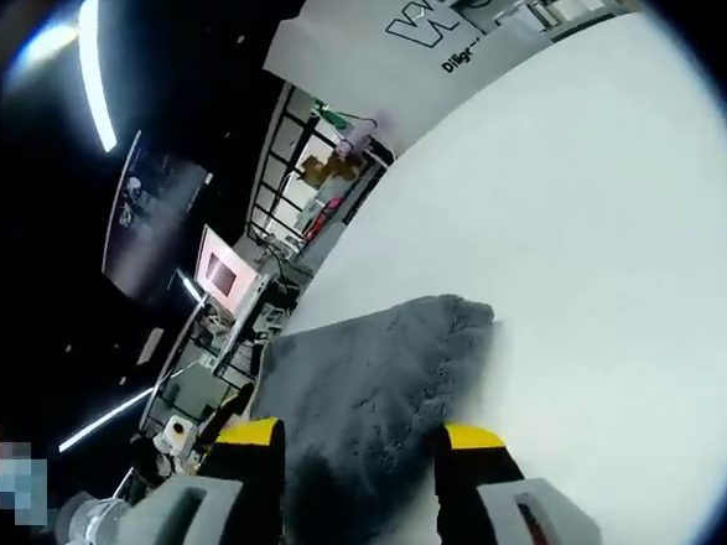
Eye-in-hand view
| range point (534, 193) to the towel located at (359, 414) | 21.8 cm |
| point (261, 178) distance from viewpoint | 490.1 cm |
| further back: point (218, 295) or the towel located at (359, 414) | point (218, 295) |
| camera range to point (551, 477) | 5.8 cm |
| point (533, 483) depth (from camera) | 4.5 cm |
